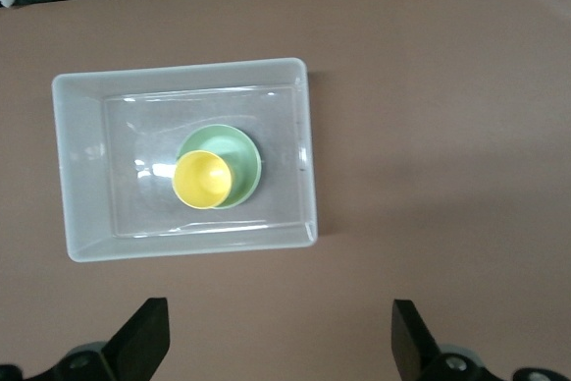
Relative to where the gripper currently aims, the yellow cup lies 13.0 cm left and 3.0 cm up.
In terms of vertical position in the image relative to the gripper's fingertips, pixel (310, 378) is further down.
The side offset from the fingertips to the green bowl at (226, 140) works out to 10.9 cm left.
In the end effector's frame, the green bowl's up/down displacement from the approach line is 8.3 cm up.
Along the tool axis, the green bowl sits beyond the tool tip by 42.3 cm.
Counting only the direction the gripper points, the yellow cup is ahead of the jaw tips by 35.5 cm.
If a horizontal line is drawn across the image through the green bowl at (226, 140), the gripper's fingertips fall below it.
